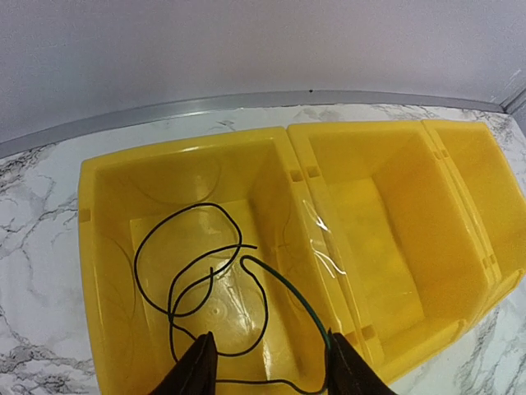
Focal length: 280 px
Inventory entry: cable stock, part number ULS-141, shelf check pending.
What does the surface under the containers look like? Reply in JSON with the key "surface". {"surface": "white with grey marble-like veins"}
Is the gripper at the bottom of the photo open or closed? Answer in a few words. Partly open
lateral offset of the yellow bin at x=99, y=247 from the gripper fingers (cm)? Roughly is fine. It's 8 cm left.
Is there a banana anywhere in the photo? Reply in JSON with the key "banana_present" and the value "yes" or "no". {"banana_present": "no"}
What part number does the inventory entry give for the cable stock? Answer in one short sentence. The part number is ULS-141.
